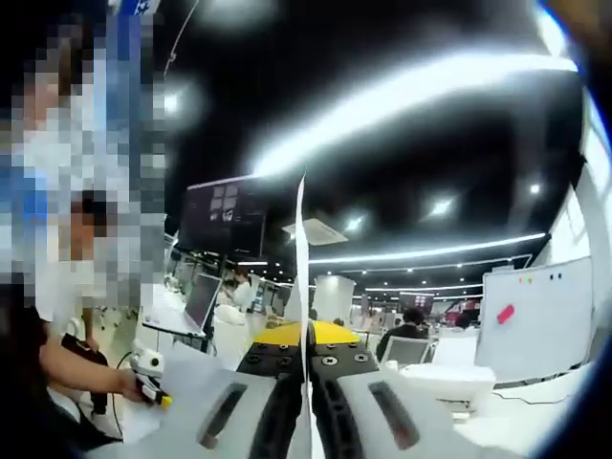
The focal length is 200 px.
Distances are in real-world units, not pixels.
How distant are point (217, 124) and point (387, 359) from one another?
327.9cm

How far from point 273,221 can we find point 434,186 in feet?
9.97

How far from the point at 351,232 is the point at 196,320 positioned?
3.26 m

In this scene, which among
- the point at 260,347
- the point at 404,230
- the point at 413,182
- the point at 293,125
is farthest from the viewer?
the point at 404,230

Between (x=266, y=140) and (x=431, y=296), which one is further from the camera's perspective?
(x=431, y=296)

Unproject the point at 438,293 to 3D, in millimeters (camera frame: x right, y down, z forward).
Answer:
(3824, 1767, 4761)

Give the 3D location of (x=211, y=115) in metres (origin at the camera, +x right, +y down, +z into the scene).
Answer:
(-1.187, -1.463, 1.997)

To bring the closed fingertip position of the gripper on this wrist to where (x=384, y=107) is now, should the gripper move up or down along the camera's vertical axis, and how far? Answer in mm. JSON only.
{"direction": "up", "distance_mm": 1076}

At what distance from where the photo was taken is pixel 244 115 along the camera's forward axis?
198.7cm

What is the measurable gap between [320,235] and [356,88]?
263.4 cm

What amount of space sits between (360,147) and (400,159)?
1.713ft

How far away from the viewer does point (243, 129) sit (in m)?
2.19

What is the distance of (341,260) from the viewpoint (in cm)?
504.4

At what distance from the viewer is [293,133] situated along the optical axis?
84.44 inches

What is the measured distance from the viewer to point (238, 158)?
2.65m

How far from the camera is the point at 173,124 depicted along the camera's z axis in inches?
83.19

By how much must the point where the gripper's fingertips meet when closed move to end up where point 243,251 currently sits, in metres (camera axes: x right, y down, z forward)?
(-0.268, 0.020, 0.655)

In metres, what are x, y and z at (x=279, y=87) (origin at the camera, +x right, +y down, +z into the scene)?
(-0.273, -1.454, 1.624)

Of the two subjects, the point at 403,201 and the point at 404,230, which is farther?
the point at 404,230

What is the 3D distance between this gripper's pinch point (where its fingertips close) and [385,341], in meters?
1.98

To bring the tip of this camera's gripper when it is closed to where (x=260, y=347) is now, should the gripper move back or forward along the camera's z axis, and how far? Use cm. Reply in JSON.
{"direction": "back", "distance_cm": 4.8}

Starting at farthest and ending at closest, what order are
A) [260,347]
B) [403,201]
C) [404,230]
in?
[404,230]
[403,201]
[260,347]

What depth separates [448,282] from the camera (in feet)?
15.44

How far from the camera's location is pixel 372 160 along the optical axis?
232.9cm

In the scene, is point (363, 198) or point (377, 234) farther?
point (377, 234)

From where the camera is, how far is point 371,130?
1.95 m

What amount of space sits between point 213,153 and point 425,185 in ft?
10.15
